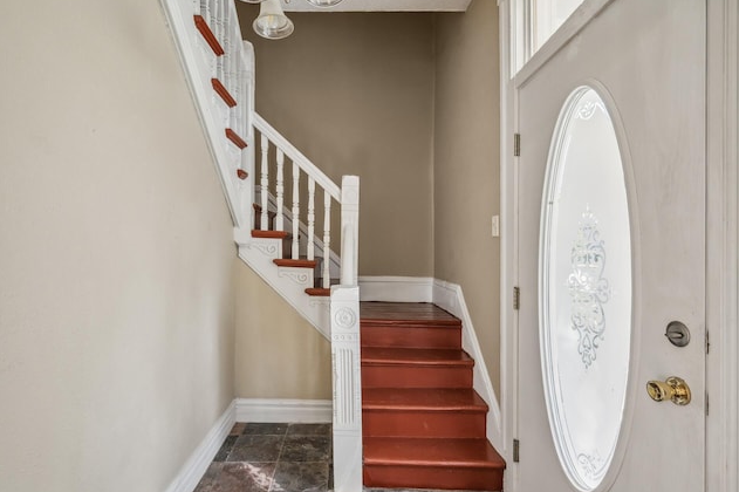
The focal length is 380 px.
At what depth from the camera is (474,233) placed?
2.42 metres

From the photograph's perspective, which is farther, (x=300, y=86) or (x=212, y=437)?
(x=300, y=86)

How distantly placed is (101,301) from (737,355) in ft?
5.45

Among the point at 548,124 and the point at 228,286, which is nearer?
the point at 548,124

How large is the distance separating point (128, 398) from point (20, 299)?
595 millimetres

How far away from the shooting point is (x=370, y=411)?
6.92 feet

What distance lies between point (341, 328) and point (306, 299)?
0.76 metres

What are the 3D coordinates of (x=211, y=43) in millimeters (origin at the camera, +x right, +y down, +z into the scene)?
(-839, -1074, 2015)

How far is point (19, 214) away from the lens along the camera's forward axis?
2.93ft

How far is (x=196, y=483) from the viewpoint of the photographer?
6.32 ft

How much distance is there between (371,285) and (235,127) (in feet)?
6.27

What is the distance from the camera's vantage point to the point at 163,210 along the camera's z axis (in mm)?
1594

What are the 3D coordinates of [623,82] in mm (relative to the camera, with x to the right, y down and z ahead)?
(743, -478, 1103)

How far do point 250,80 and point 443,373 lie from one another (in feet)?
7.89

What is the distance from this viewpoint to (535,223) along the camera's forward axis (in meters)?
1.65

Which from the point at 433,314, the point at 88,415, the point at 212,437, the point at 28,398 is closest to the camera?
the point at 28,398

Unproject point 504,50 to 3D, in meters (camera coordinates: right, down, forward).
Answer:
(0.69, -0.99, 1.92)

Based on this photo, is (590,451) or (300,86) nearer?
(590,451)

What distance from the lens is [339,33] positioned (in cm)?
374

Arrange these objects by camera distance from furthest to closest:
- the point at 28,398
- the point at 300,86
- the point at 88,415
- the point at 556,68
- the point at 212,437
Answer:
the point at 300,86 → the point at 212,437 → the point at 556,68 → the point at 88,415 → the point at 28,398

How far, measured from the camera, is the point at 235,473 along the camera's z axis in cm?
203

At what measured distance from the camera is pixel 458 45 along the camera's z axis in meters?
2.89

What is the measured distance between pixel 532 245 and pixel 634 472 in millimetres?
888
